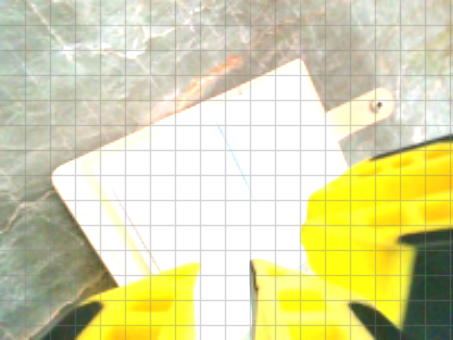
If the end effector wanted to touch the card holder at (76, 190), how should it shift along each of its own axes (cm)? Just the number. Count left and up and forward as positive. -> (5.6, 2.1, 1.9)
